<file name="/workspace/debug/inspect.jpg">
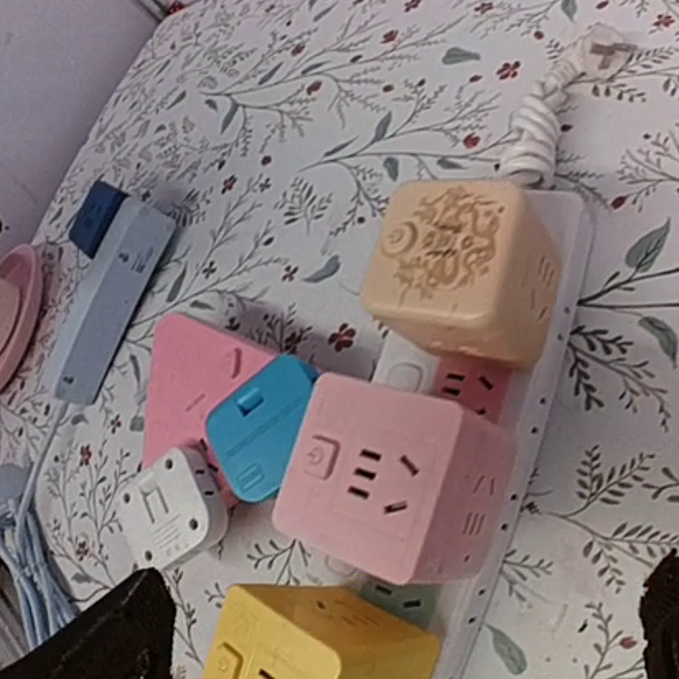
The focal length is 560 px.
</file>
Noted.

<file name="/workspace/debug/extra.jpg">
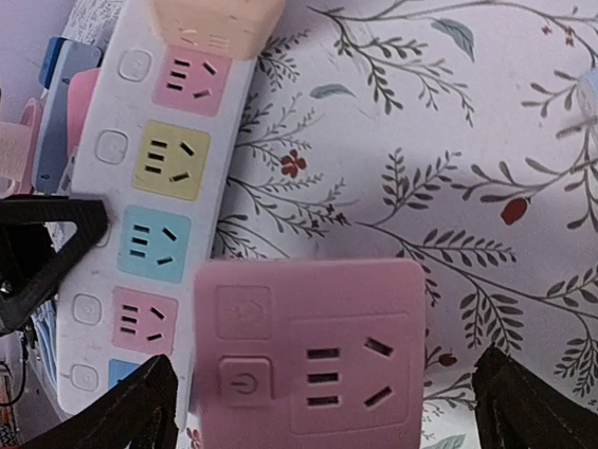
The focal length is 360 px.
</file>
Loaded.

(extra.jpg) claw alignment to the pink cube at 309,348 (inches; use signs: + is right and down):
[-0.2, -0.7]
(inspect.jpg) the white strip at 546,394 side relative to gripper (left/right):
right
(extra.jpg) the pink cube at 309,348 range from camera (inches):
3.2
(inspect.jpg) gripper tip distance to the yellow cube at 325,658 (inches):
3.1
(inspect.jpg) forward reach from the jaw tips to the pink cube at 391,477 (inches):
2.7
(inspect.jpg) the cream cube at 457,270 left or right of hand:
right
